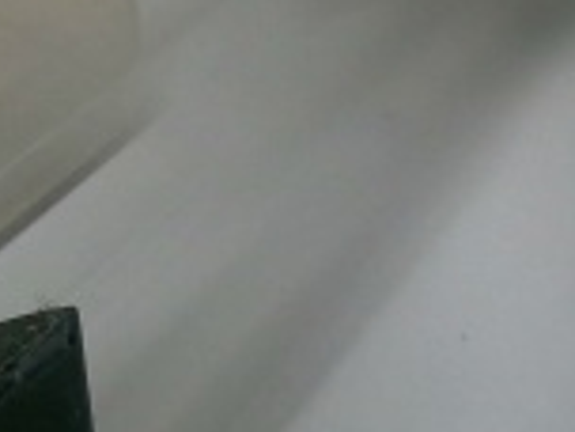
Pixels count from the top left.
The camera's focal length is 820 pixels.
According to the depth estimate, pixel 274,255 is 161 mm from the camera.
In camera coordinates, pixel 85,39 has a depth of 202 mm.
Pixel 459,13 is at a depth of 207 mm.
